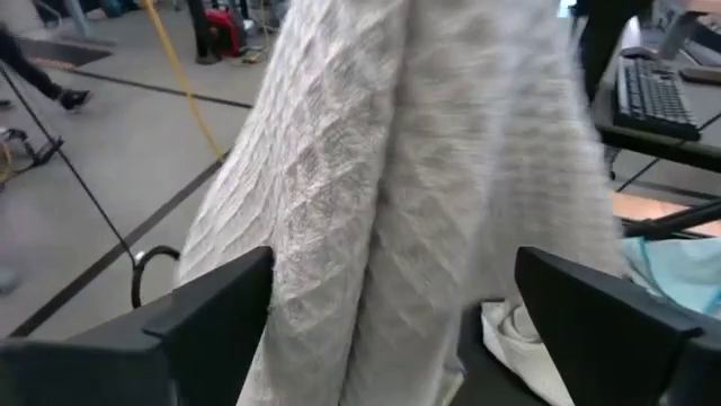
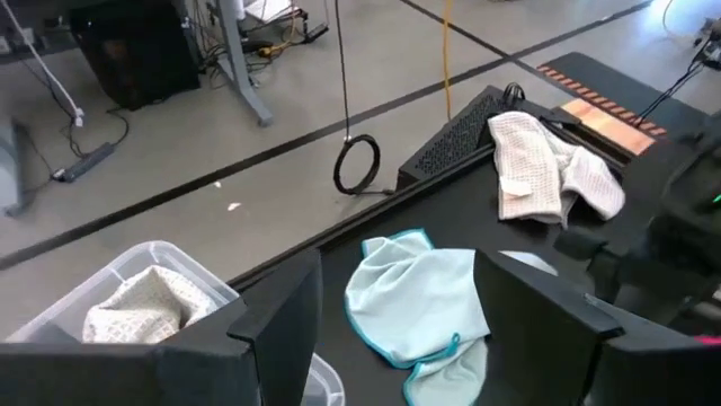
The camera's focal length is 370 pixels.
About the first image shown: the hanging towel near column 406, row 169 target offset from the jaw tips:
0.0 inches right, 1.3 inches up, 0.2 inches back.
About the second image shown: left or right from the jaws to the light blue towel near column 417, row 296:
Right.
